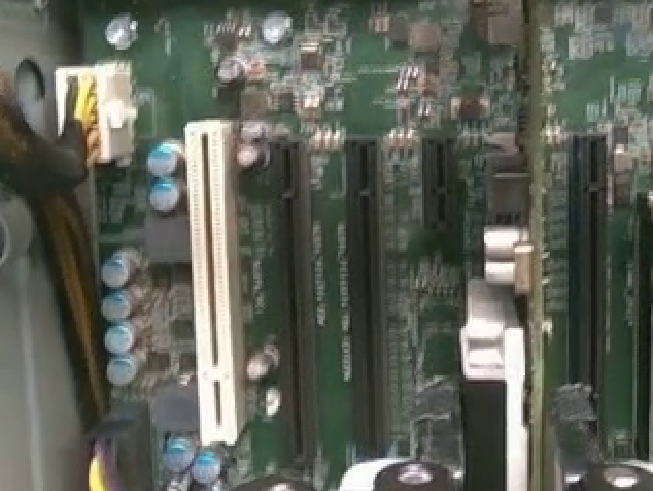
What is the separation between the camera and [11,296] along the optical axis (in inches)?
8.34

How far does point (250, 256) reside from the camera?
0.237 m

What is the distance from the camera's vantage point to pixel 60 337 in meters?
0.238

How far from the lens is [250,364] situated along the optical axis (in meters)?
0.236

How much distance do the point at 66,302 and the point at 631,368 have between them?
0.158 m

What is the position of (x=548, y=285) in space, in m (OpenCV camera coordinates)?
(0.064, 0.012, 0.228)

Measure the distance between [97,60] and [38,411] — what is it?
0.094m

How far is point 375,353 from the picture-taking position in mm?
236

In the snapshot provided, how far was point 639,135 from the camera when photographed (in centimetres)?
21.8

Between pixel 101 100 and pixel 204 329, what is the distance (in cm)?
6.6

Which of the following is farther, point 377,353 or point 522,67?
point 377,353

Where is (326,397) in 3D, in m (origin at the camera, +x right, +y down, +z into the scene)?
(0.001, 0.044, 0.242)

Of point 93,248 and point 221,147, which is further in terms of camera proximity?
point 93,248

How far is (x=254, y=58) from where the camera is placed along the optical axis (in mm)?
227

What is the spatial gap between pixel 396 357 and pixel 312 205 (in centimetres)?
5.0

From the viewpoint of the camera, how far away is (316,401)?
0.795ft

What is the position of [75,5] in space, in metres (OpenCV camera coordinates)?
(-0.069, -0.067, 0.232)

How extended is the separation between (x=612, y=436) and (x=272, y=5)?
157mm

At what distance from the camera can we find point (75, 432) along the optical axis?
9.71 inches

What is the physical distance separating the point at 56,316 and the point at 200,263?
0.042m
